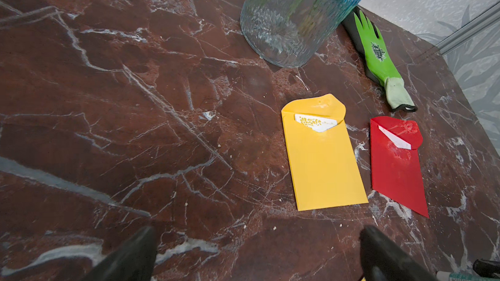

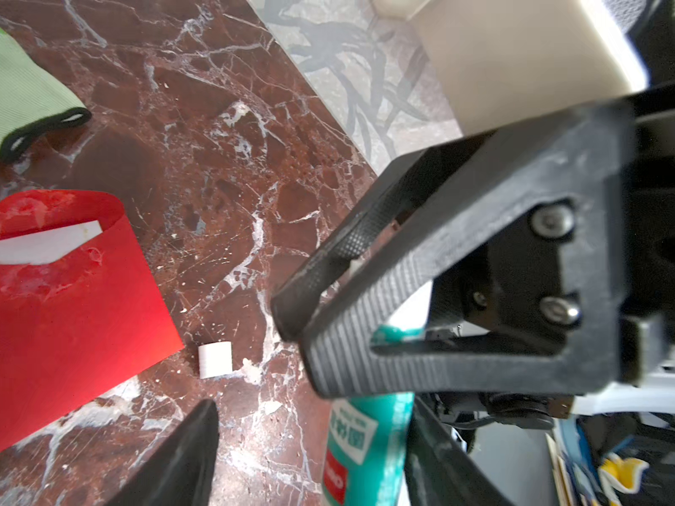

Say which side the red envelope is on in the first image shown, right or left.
right
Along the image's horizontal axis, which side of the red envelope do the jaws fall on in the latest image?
right
